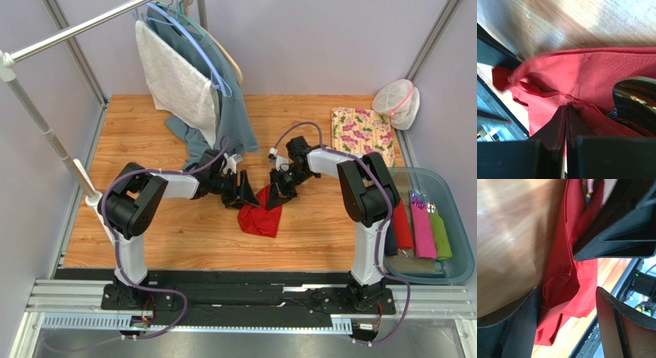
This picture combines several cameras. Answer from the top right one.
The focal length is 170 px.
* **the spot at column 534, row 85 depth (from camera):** 16.0cm
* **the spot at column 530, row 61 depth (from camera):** 13.8cm
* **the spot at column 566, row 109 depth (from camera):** 13.4cm
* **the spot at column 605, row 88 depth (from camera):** 9.9cm
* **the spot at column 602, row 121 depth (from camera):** 10.8cm
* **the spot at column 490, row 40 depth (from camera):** 13.8cm
